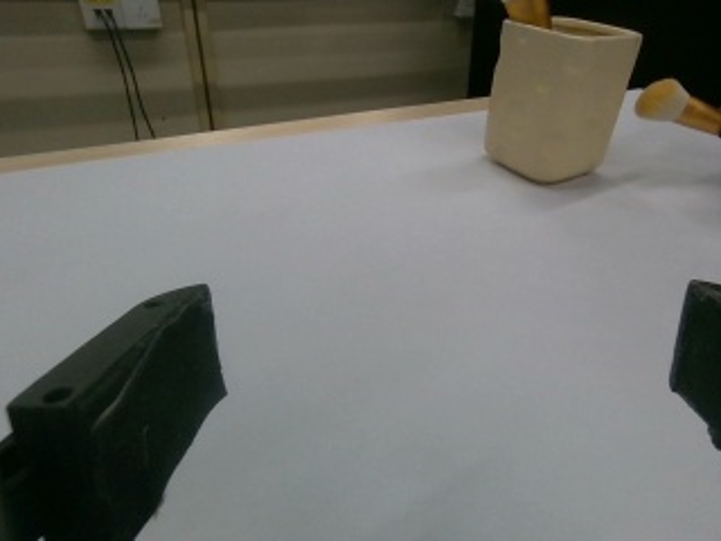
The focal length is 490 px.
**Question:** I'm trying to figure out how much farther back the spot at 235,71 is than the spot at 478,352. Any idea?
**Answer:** approx. 123.1 cm

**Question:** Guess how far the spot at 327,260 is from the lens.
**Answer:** approx. 28.3 cm

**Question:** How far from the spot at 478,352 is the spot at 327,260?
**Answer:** approx. 10.4 cm

